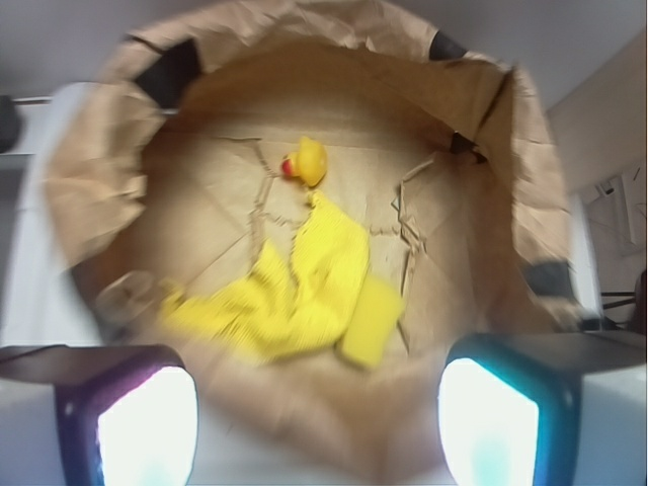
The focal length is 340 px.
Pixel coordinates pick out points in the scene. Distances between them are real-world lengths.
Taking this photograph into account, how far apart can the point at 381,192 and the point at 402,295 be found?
3.12 inches

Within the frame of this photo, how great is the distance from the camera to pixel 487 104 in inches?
7.82

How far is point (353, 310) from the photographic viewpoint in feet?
0.71

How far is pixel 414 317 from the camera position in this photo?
0.24m

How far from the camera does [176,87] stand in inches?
7.27

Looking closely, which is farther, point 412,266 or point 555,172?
point 412,266

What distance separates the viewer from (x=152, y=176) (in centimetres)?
23.9

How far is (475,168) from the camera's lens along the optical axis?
0.812 ft

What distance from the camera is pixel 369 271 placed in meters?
0.23

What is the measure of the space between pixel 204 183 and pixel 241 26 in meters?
0.11

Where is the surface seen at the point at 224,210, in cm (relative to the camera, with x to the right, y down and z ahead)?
(-6.1, -2.7, 24.2)

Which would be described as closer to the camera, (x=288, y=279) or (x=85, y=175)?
(x=85, y=175)

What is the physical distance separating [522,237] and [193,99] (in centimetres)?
22.9

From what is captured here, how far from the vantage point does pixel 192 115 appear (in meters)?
0.25

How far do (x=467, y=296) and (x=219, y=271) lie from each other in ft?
0.60

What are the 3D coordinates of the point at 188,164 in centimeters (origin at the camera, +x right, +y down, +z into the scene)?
(-8.8, -6.2, 24.6)

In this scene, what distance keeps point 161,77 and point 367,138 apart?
154mm

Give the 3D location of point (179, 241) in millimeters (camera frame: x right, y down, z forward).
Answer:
(-90, -4, 233)

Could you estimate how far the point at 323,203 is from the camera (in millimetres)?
243

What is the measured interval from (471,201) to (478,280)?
6.0cm
